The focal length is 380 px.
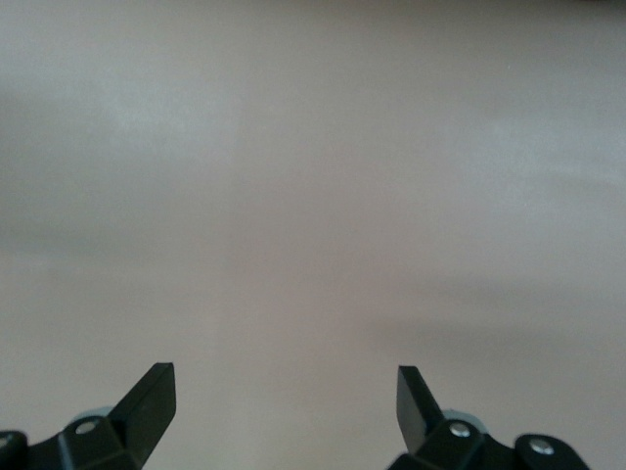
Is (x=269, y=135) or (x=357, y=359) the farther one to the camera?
(x=357, y=359)

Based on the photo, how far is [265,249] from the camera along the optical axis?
0.558 meters

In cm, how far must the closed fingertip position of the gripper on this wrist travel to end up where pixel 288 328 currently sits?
41.7

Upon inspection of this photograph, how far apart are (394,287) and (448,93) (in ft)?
0.933

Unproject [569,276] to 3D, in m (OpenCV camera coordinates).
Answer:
(0.374, 0.059, 0.552)

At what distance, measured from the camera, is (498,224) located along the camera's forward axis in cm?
54.5

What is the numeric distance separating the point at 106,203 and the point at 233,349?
28.8 cm

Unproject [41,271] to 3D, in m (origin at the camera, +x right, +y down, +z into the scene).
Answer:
(-0.417, 0.054, 0.571)

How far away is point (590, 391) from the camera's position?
57.3 centimetres

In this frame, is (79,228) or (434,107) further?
(79,228)

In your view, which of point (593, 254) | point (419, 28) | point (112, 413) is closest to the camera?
point (112, 413)

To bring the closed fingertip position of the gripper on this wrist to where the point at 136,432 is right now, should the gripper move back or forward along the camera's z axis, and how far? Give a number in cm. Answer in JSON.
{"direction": "back", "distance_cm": 4.6}

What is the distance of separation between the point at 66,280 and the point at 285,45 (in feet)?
1.561

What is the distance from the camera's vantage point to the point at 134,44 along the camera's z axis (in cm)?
52.5

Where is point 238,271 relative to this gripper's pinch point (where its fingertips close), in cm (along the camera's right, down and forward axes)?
(-10.4, -0.8, 39.9)

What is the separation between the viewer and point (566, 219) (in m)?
0.541

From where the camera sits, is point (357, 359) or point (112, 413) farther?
point (357, 359)

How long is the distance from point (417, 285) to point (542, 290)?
7.30 inches

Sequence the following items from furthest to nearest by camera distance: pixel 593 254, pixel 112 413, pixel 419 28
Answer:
pixel 593 254 > pixel 419 28 > pixel 112 413

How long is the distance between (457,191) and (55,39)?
60.6cm

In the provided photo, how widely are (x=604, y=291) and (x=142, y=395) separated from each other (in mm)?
648

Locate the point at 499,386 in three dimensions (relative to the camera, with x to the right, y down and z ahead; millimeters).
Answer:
(282, 229, 575)

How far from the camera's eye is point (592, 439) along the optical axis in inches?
22.92

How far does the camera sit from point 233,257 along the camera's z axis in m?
0.560

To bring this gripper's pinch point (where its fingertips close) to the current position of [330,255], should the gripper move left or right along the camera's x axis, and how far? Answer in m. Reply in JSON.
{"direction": "right", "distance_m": 0.032}

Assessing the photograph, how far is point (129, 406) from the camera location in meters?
0.117

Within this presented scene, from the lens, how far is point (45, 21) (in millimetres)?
524
